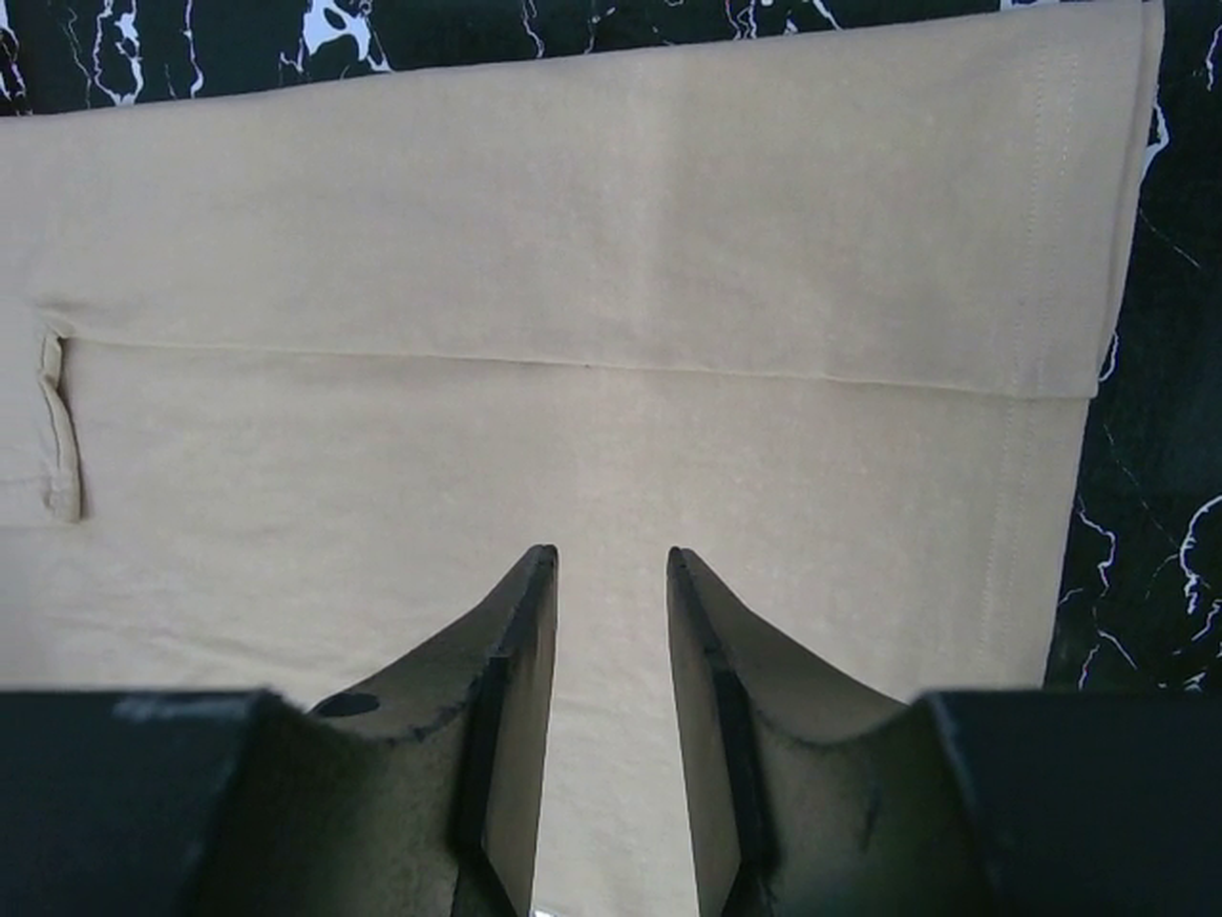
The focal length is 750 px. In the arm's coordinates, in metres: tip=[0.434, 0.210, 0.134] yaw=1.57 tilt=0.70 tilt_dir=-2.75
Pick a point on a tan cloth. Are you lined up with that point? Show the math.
Tan cloth: pixel (760, 304)
Where the gripper would land if it went straight down: (719, 445)
Gap right in the image ≈ 0.013 m
Gap up in the image ≈ 0.048 m
Image right, in the arm's axes = (cos(yaw), sin(yaw)) = (cos(1.57), sin(1.57)) = (0.001, 1.000)
Image up, in the arm's axes = (-sin(yaw), cos(yaw)) = (-1.000, 0.001)
Move = gap right · image right + gap up · image up = 0.013 · (0.001, 1.000) + 0.048 · (-1.000, 0.001) = (-0.048, 0.013) m
New position = tip + move = (0.434, 0.210) + (-0.048, 0.013) = (0.386, 0.223) m
Length of the move = √((-0.048)² + 0.013²) = 0.050 m
Lined up (within 0.02 m)? 0.050 ≥ 0.02, so no
